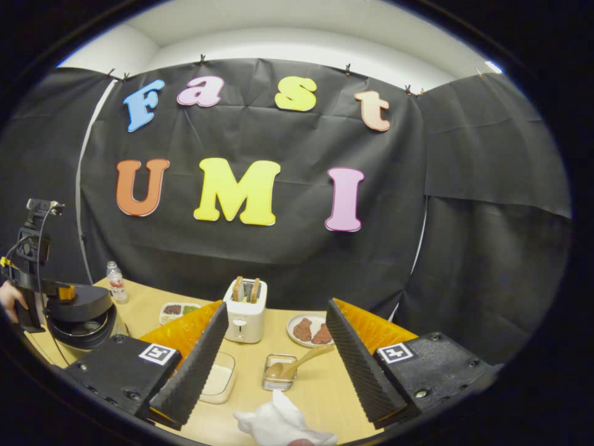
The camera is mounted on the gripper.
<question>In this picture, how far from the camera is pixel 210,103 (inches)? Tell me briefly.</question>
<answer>Pixel 210,103 appears at a camera distance of 28.4 inches.</answer>
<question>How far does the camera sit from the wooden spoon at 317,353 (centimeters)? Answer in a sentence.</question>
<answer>From where the picture was taken, the wooden spoon at 317,353 is about 31.7 centimeters away.</answer>
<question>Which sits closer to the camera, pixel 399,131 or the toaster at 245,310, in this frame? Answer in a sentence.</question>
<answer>Out of pixel 399,131 and the toaster at 245,310, closest to the camera is the toaster at 245,310.</answer>
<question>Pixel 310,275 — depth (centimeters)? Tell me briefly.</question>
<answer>The distance between the lens and pixel 310,275 is 85.2 centimeters.</answer>
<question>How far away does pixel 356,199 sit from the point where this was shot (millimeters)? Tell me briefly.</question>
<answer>The distance between the lens and pixel 356,199 is 844 millimeters.</answer>
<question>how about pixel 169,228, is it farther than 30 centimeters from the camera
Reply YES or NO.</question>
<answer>YES</answer>
